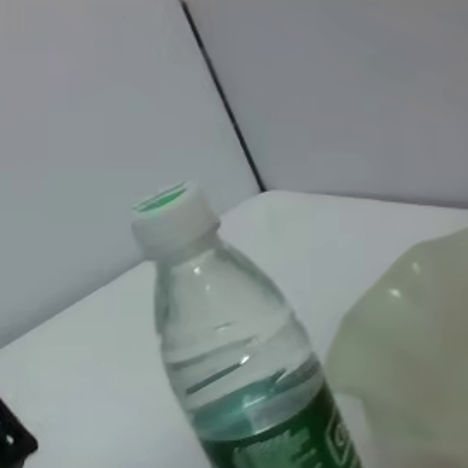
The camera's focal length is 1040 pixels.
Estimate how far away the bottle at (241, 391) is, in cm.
42.6
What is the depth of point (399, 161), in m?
0.78
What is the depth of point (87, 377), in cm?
76.3
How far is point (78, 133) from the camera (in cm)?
90.9
